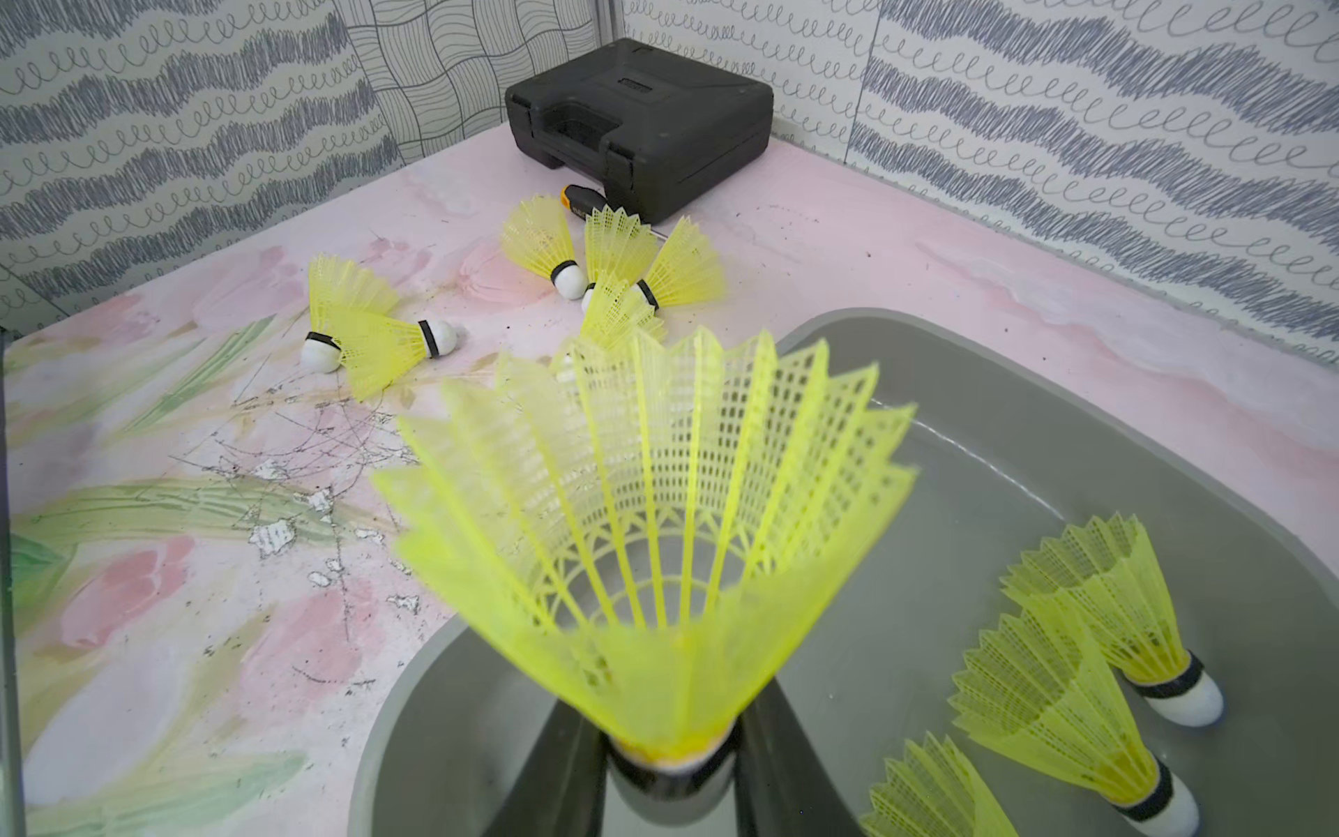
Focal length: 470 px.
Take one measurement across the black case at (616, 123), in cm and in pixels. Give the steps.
Actual size ≈ 25.7 cm
Edges: (509, 88), (742, 165)
Size in pixels = sqrt((742 - 509)^2 + (165 - 88)^2) = 245 px
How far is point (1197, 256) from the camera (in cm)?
36.3
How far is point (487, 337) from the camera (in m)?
0.377
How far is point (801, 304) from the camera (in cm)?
38.2
